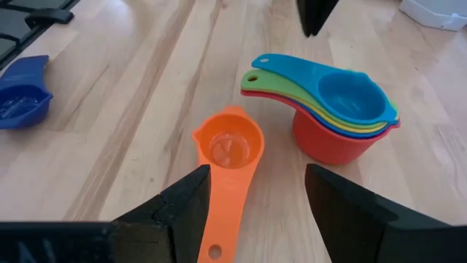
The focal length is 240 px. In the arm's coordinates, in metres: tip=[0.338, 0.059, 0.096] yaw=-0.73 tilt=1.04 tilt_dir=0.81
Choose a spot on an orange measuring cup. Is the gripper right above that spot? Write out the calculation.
Orange measuring cup: at (229, 139)
Going straight down, the gripper lands at: (241, 236)
Offset right in the picture ≈ -0.011 m
Offset up in the picture ≈ 0.089 m
Picture right, in the arm's axes = (cos(yaw), sin(yaw)) = (cos(-0.73), sin(-0.73)) = (0.745, -0.667)
Picture up, in the arm's axes = (-sin(yaw), cos(yaw)) = (0.667, 0.745)
Move = offset right × picture right + offset up × picture up = -0.011 × (0.745, -0.667) + 0.089 × (0.667, 0.745) = (0.051, 0.074) m
Goal = tip + move = (0.338, 0.059) + (0.051, 0.074) = (0.389, 0.133) m
Distance to move = √(0.051² + 0.074²) = 0.090 m
Lined up (within 0.02 m)? 0.090 ≥ 0.02, so no
